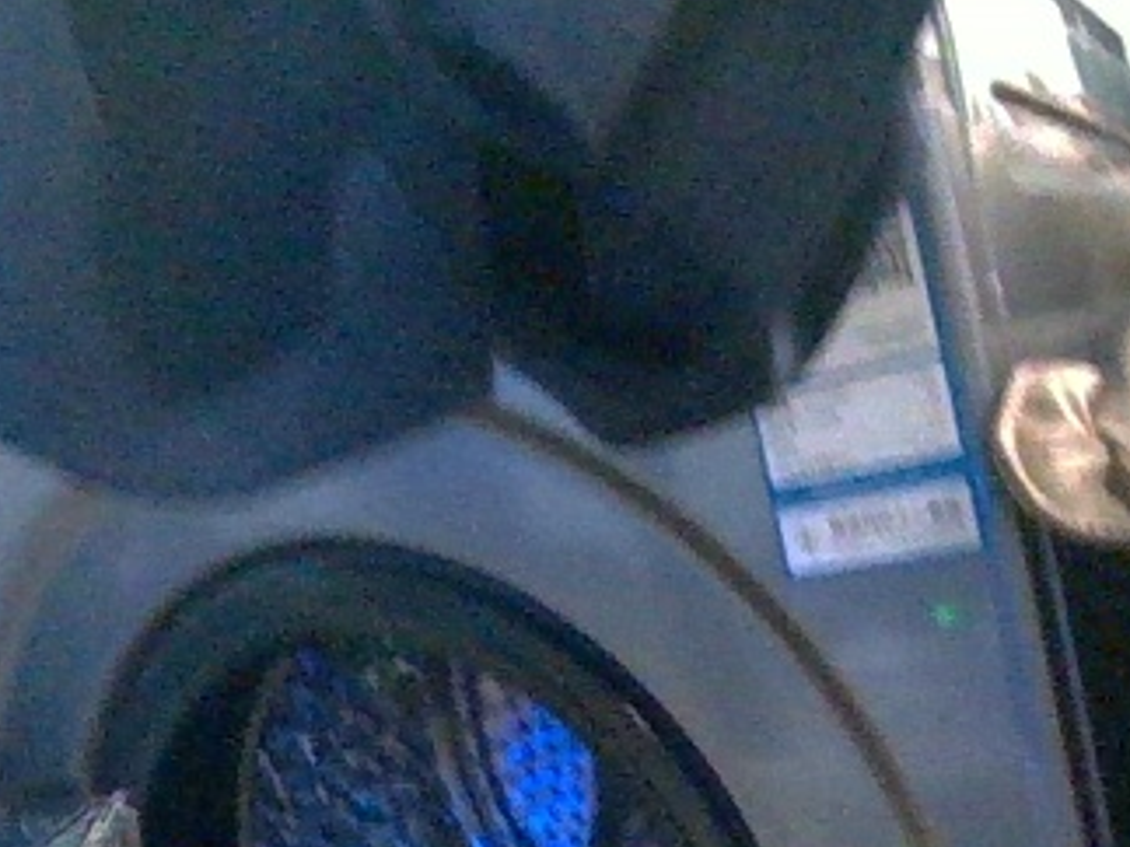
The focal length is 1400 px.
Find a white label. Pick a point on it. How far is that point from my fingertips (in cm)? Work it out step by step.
Where the fingertips would meet: at (673, 827), depth ≈ 10.0 cm
White label: at (869, 530), depth ≈ 42.8 cm
Ahead = object depth − fingertip depth = 42.8 − 10.0 = 32.8 cm
Right of the fingertips ≈ 8.6 cm
Down from the fingertips ≈ -1.8 cm
Total distance = √(ahead² + right² + down²) = √(32.8² + 8.6² + (-1.8)²) = 34.0 cm
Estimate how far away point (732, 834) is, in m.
0.48
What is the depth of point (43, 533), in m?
0.63
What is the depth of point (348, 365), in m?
0.28
